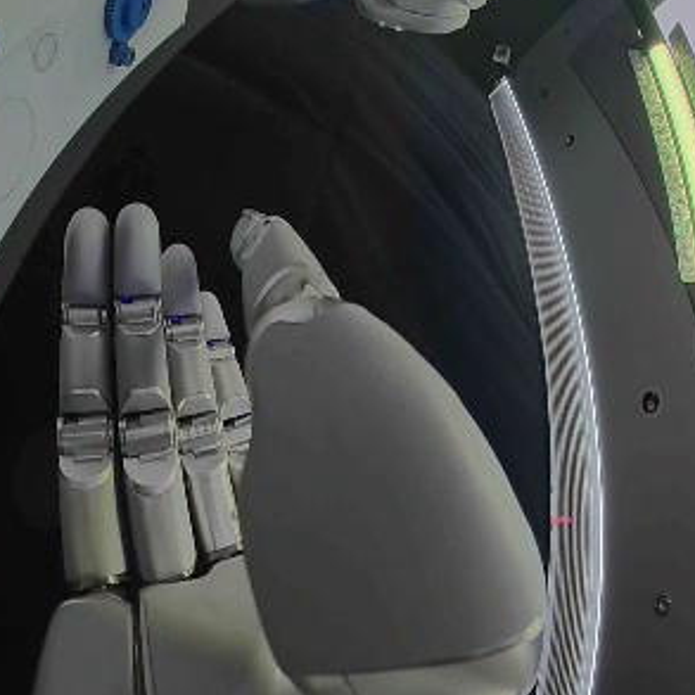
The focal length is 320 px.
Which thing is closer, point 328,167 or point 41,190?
point 41,190

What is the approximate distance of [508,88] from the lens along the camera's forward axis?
8.737 feet

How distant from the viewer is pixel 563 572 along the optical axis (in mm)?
1030

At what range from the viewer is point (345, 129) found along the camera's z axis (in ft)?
3.170

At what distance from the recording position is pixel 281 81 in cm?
86.0

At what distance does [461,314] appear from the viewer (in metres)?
1.028

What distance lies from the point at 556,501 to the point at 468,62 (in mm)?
3285

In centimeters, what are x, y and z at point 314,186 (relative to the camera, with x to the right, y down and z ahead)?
(-7.9, -33.1, 77.5)

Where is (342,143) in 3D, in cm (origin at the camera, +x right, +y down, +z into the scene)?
(-0.4, -51.0, 92.6)

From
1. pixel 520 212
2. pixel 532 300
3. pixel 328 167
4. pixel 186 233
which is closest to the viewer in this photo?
pixel 186 233

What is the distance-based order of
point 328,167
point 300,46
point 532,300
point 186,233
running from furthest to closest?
point 532,300 > point 300,46 > point 328,167 > point 186,233

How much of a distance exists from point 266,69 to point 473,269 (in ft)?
3.026

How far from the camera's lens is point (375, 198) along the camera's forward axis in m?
0.930

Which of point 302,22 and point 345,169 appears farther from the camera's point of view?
point 302,22

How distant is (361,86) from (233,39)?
0.558 m

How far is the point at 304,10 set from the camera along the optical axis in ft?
3.896

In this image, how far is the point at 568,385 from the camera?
4.221ft

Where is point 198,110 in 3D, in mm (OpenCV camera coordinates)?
(-339, -458, 624)

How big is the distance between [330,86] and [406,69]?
909mm

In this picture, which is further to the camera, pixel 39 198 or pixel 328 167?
pixel 328 167

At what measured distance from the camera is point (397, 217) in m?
0.969

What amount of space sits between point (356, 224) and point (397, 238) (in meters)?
0.156

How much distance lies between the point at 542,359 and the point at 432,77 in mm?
1633
